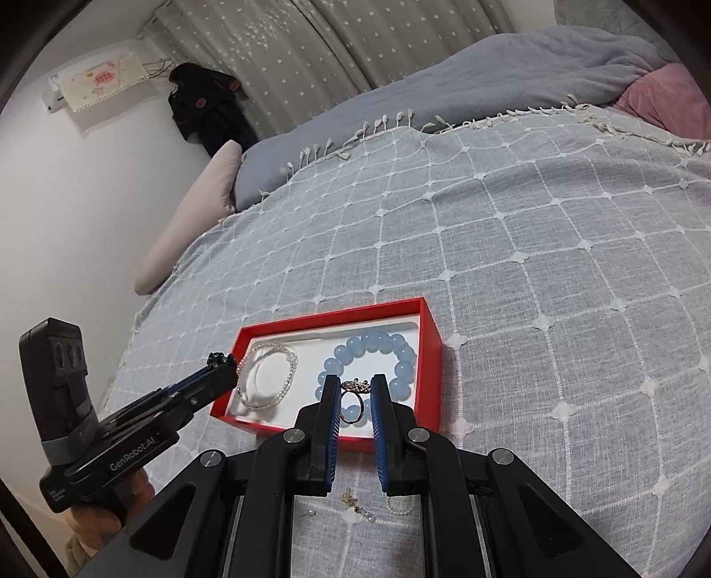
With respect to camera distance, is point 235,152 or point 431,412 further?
point 235,152

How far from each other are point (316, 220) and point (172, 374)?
1.238ft

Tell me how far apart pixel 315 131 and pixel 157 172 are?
5.053 feet

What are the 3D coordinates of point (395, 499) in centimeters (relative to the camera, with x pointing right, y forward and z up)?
(2.6, 15.0, -12.3)

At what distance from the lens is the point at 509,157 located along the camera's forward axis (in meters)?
0.307

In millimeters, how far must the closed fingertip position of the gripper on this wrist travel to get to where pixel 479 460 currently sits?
72

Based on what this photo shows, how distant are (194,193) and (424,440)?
3.458 ft

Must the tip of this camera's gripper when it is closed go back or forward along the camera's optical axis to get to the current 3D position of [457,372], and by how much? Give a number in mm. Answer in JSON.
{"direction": "forward", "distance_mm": 58}

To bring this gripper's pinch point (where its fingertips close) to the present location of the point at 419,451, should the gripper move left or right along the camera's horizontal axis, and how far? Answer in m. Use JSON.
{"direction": "right", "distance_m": 0.017}

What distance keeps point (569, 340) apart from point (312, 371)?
194 mm

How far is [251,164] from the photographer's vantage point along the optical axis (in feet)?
2.591

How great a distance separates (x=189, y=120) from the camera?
1.462 meters

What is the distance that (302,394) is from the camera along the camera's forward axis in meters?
0.198

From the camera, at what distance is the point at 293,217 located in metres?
0.512

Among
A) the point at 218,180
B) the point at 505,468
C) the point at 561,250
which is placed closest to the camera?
the point at 505,468

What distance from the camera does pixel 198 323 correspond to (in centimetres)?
45.3

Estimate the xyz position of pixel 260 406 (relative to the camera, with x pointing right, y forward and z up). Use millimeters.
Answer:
(-79, 206, -76)

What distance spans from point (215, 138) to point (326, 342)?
2335mm

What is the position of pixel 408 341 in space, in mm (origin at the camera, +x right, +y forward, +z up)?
(33, 175, -18)

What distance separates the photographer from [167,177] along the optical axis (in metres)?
1.445

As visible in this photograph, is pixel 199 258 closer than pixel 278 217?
No

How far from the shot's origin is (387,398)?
0.100m

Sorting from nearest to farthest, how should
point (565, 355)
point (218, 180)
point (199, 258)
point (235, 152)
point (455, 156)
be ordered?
point (565, 355)
point (455, 156)
point (199, 258)
point (218, 180)
point (235, 152)

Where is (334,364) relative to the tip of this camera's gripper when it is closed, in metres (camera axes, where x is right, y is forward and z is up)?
(-0.017, 0.065, 0.000)

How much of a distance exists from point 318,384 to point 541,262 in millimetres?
212

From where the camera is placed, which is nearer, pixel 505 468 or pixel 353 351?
pixel 505 468

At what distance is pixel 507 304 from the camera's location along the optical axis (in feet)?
0.639
